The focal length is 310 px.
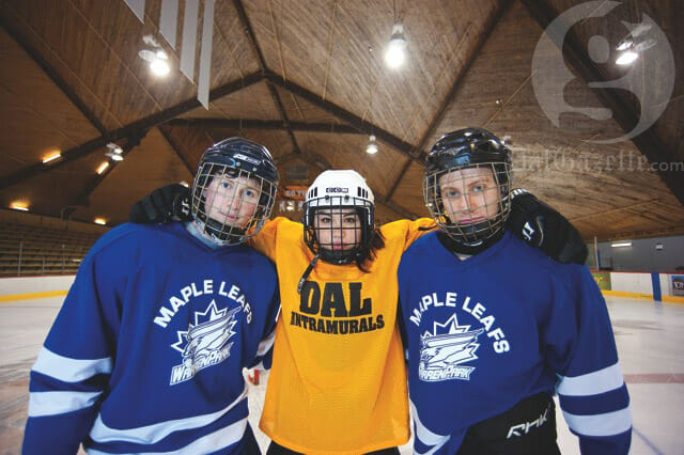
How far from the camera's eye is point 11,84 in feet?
30.3

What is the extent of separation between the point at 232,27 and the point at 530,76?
7862mm

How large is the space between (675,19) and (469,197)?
6.45 meters

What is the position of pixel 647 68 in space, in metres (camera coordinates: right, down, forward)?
(5.43, -2.82, 5.56)

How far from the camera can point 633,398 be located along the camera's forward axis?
2.74m

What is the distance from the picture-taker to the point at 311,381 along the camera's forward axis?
1.31 metres

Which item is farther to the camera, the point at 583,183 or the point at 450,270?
the point at 583,183

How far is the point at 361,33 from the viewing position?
7.11 metres

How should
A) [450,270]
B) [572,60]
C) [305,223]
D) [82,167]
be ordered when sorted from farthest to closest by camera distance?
[82,167] → [572,60] → [305,223] → [450,270]

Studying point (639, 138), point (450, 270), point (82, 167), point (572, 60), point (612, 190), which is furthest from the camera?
point (82, 167)

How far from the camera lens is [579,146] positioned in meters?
7.95

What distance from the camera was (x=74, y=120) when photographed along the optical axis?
10.4m

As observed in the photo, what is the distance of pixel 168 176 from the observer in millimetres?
15453

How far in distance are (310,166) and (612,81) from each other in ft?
49.5

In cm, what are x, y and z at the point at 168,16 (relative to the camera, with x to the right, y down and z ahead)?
(-239, -290, 430)

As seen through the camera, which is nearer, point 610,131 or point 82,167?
point 610,131

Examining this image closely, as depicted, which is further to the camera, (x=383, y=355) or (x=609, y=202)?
(x=609, y=202)

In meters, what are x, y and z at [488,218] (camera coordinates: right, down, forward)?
(0.56, -0.03, 1.19)

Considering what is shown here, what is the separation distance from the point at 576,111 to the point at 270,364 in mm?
8248

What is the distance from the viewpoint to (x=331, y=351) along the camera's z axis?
1317 millimetres

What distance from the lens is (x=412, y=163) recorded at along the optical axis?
12297 mm

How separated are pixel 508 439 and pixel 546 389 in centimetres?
23

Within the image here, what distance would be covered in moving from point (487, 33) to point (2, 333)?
968 centimetres
